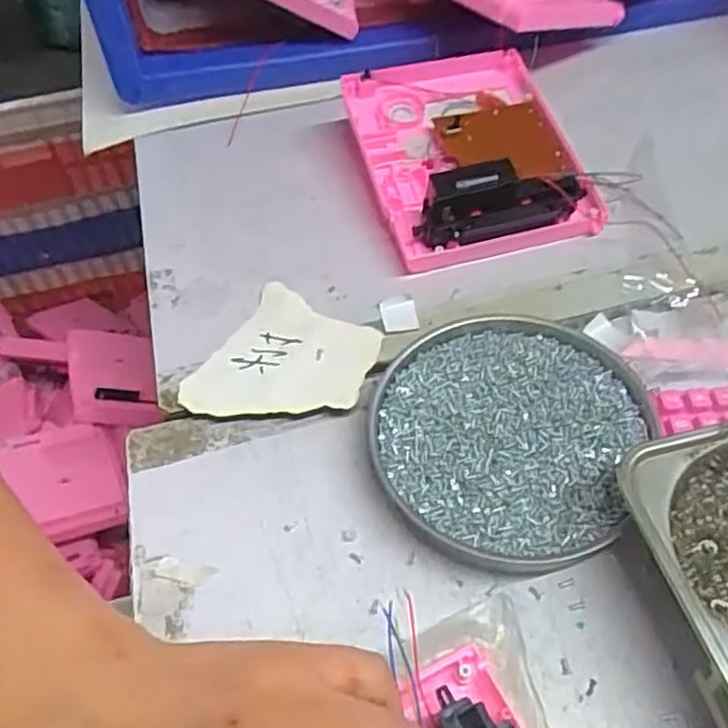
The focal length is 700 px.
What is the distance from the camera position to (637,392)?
1.148 feet

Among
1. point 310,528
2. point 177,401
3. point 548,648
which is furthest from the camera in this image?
point 177,401

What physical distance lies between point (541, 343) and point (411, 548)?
0.432 feet

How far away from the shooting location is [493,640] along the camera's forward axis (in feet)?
0.892

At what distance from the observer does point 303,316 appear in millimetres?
412

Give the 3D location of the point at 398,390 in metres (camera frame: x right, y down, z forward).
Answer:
(0.018, 0.014, 0.363)

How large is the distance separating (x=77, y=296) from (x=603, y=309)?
111.1 cm

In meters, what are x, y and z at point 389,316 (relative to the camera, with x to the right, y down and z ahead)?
(0.015, -0.028, 0.409)

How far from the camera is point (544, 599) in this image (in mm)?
313

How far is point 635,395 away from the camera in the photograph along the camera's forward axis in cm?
35.0

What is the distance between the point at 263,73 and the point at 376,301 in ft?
0.827

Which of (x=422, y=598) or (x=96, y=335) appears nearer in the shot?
(x=422, y=598)

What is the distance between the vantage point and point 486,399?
0.368m

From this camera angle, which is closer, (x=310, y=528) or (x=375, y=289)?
(x=310, y=528)

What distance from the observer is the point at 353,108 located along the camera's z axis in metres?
0.490

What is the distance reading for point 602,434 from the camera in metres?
0.345

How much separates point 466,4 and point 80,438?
0.643 m

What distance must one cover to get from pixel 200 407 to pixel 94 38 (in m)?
0.311

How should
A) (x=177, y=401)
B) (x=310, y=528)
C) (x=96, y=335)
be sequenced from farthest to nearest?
(x=96, y=335) → (x=177, y=401) → (x=310, y=528)

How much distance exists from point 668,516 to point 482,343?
0.132 meters

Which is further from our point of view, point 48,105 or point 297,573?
point 48,105

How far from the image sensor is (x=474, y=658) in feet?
0.861

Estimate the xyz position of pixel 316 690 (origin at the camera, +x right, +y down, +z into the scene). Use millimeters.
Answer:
(-15, 101, 217)
